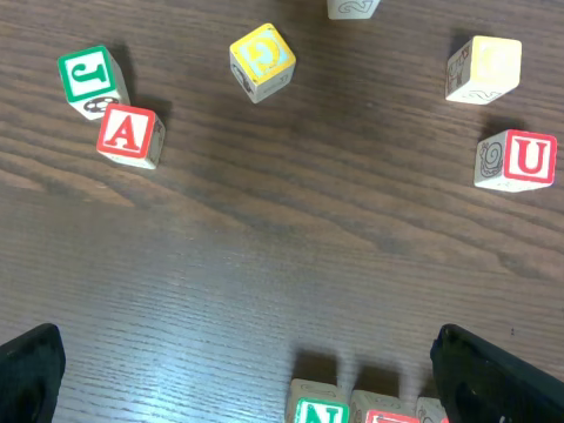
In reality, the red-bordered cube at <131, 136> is 0.037 meters wide.
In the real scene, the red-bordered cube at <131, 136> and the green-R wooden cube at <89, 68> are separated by 0.049 meters, point to point.
